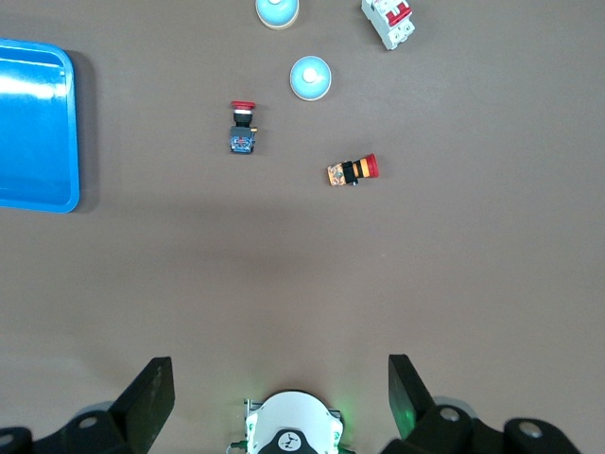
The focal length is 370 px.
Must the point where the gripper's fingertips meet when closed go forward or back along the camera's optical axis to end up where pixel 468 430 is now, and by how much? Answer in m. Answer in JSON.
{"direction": "back", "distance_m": 0.066}

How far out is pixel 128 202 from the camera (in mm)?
632

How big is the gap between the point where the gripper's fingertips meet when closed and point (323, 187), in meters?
0.46

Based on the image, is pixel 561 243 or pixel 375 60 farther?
pixel 561 243

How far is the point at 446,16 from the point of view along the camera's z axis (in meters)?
0.54

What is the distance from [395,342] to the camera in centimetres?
66.5

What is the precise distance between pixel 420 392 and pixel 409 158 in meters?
0.51

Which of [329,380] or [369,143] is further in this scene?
[329,380]

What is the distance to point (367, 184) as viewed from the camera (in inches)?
23.65

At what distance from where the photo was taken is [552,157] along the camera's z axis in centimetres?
57.3

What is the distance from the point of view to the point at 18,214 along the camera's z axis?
2.131ft

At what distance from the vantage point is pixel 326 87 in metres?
0.55

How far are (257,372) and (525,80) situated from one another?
670 millimetres

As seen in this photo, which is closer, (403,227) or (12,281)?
(403,227)

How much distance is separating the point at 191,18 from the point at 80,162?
0.30 m

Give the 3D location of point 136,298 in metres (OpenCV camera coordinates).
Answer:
(-0.312, 0.129, 0.674)

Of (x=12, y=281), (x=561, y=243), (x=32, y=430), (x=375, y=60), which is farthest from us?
(x=32, y=430)

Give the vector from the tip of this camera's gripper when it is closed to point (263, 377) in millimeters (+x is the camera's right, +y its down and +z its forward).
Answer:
(-69, 226, 534)

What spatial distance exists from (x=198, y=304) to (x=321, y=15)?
524 millimetres

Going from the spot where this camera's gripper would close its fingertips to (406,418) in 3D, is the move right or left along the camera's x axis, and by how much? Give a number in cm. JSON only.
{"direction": "right", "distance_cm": 4.5}

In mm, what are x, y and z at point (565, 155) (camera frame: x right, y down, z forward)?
(411, -115, 570)

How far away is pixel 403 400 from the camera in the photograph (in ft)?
0.41

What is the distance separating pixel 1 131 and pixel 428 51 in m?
0.71

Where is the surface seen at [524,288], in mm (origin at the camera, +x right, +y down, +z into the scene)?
(378, 103, 626)

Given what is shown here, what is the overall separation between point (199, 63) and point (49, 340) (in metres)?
0.60

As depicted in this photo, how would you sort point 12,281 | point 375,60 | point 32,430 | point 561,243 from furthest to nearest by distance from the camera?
point 32,430 > point 12,281 > point 561,243 > point 375,60

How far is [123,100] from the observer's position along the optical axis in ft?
1.94
